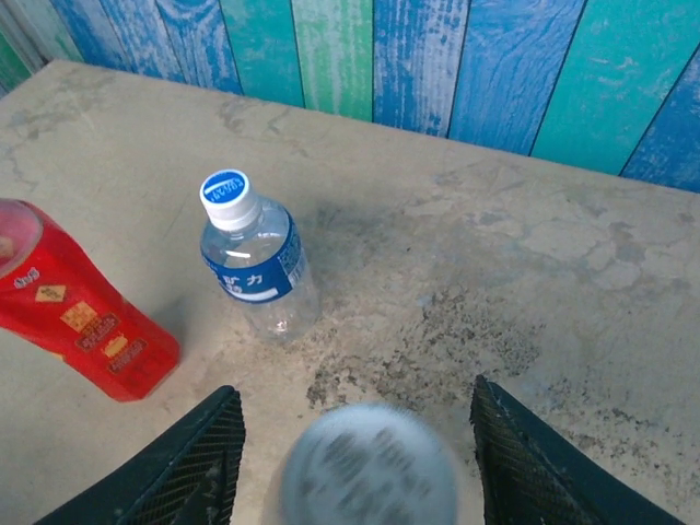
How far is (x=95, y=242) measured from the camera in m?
0.437

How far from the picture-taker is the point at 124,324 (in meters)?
0.284

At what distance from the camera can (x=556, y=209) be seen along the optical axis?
1.388 feet

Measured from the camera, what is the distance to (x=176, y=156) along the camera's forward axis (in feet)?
1.644

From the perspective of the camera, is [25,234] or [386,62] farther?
[386,62]

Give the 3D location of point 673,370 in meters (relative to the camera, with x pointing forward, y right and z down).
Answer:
(0.328, 0.250, 0.085)

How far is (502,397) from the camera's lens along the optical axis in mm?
81

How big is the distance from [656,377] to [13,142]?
734 mm

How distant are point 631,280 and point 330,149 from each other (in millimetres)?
328

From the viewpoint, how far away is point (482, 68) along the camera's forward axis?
43.1cm

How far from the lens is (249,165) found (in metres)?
0.485

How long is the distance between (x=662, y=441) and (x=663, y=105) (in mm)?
294

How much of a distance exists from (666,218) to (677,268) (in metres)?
0.059

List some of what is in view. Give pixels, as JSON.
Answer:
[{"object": "pale round cap", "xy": [366, 468]}]

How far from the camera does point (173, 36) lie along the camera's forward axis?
555mm

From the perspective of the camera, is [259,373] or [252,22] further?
[252,22]

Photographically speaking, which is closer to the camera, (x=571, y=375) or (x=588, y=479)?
(x=588, y=479)

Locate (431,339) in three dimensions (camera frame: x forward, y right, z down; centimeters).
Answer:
(35.5, 6.7, 6.6)
